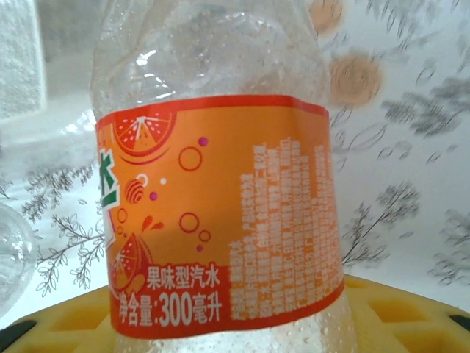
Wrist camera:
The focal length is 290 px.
| the orange-label bottle at x=217, y=193 real width | 5.3 cm |
| distance camera to the orange-label bottle at x=217, y=193 | 5.6 cm |
